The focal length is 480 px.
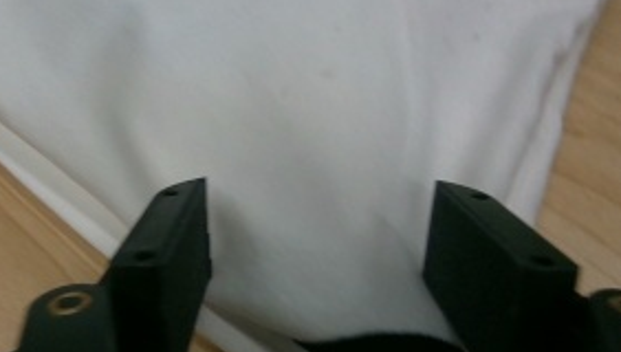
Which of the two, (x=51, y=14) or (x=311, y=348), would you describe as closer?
(x=311, y=348)

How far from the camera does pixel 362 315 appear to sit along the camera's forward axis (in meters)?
0.09

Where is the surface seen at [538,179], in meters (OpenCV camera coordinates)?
(0.057, 0.001, 0.124)

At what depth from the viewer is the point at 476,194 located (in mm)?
92

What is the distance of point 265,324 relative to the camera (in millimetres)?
92

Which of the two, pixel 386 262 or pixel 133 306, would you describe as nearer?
pixel 133 306

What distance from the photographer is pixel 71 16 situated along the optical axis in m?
0.14

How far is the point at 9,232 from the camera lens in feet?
0.37

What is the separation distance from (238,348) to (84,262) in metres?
0.04

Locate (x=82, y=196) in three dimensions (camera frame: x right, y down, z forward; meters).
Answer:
(-0.055, 0.005, 0.111)

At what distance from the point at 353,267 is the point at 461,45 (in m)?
0.08

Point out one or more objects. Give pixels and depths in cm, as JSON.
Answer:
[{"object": "white cloth", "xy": [304, 62], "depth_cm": 13.5}]

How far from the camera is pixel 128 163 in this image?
0.356ft

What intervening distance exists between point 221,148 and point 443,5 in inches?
3.57

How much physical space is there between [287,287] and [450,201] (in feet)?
0.12

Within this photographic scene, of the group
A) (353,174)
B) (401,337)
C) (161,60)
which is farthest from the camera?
(161,60)

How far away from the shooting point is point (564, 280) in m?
0.07

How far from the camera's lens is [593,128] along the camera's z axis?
144 mm
